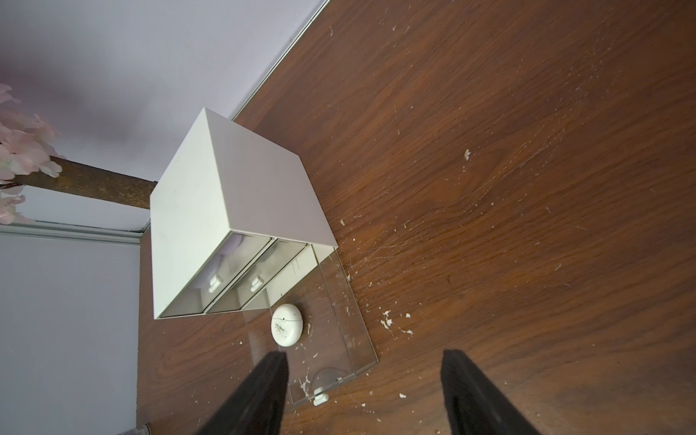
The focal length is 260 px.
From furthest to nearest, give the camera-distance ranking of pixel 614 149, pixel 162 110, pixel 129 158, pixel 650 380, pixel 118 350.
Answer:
pixel 118 350, pixel 129 158, pixel 162 110, pixel 614 149, pixel 650 380

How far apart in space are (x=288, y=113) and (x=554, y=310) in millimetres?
449

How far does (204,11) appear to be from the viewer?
42.8cm

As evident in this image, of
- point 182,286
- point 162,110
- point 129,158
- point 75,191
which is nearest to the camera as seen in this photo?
point 182,286

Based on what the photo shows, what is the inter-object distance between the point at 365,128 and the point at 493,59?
0.158m

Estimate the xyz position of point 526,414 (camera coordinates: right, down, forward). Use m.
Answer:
(0.139, 0.144, 0.194)

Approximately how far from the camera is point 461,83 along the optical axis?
0.278 m

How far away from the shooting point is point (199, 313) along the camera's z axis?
30.8 cm

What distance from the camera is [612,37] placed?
0.207m

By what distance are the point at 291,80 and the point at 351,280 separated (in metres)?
0.366

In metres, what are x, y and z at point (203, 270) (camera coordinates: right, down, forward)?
(-0.141, 0.048, 0.251)

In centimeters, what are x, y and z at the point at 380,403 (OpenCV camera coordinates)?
(3.4, 18.2, 26.5)

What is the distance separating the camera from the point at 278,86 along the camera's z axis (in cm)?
50.1

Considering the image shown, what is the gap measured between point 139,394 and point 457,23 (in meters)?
0.935

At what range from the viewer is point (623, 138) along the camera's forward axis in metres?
0.191

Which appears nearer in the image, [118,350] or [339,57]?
[339,57]

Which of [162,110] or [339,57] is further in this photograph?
[162,110]

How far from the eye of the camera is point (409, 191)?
0.956 feet

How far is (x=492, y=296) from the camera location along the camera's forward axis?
223 mm

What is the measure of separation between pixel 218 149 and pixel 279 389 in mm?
260

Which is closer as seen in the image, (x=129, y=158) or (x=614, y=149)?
(x=614, y=149)

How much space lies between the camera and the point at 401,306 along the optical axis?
0.271 m

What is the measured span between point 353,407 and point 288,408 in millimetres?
110
